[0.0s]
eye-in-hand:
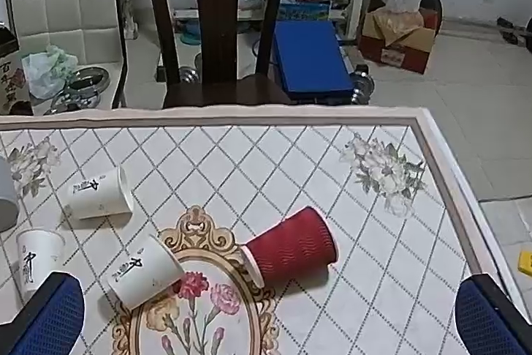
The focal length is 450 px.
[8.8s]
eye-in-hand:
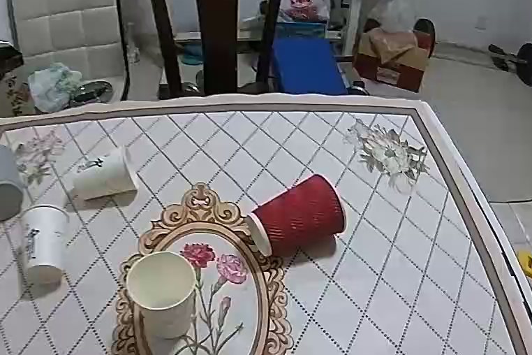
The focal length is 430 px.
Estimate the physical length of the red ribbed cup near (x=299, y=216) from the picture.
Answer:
0.124m.
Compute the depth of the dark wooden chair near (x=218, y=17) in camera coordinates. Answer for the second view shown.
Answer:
The dark wooden chair near (x=218, y=17) sits about 1.264m away.
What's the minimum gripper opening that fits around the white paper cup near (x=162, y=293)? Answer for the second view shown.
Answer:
Around 0.068m across.
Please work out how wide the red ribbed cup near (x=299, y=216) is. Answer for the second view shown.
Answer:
0.077m
